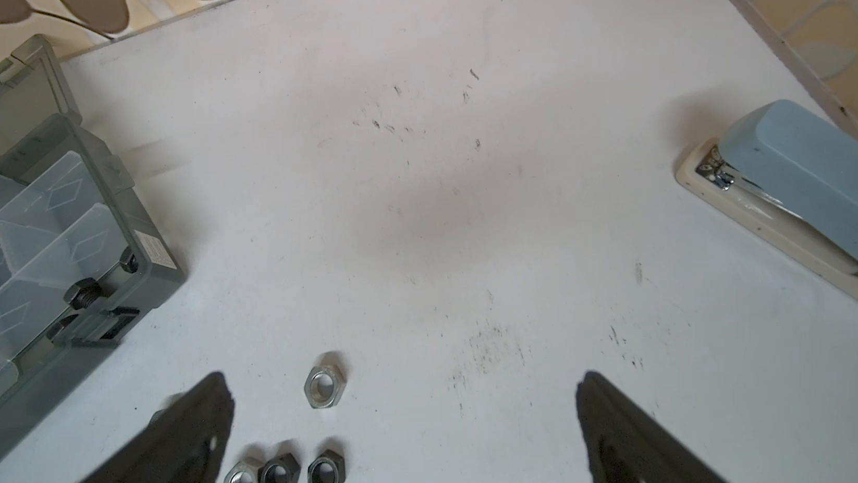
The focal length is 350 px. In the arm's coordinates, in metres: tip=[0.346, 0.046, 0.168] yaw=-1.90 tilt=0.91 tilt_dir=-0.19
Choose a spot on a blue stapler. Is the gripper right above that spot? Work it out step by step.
Blue stapler: pixel (786, 173)
Going straight down, the gripper lands at: (443, 380)
Offset right in the image ~ 0.195 m
Offset up in the image ~ 0.098 m
Image right, in the arm's axes = (cos(yaw), sin(yaw)) = (cos(-1.90), sin(-1.90)) = (-0.323, -0.946)
Image up, in the arm's axes = (-sin(yaw), cos(yaw)) = (0.946, -0.323)
Move = offset right * image right + offset up * image up = 0.195 * (-0.323, -0.946) + 0.098 * (0.946, -0.323) = (0.030, -0.216) m
Goal = tip + move = (0.346, 0.046) + (0.030, -0.216) = (0.376, -0.170) m
Distance to move = sqrt(0.030**2 + (-0.216)**2) = 0.218 m
Lined up (within 0.02 m)? 0.218 >= 0.02, so no
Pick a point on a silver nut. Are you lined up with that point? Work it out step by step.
Silver nut: pixel (324, 384)
Going straight down, the gripper lands at: (443, 380)
Offset right in the image ~ -0.084 m
Offset up in the image ~ -0.003 m
Image right, in the arm's axes = (cos(yaw), sin(yaw)) = (cos(-1.90), sin(-1.90)) = (-0.323, -0.946)
Image up, in the arm's axes = (-sin(yaw), cos(yaw)) = (0.946, -0.323)
Move = offset right * image right + offset up * image up = -0.084 * (-0.323, -0.946) + (-0.003) * (0.946, -0.323) = (0.024, 0.080) m
Goal = tip + move = (0.346, 0.046) + (0.024, 0.080) = (0.370, 0.126) m
Distance to move = sqrt(0.024**2 + 0.080**2) = 0.084 m
Lined up (within 0.02 m)? 0.084 >= 0.02, so no
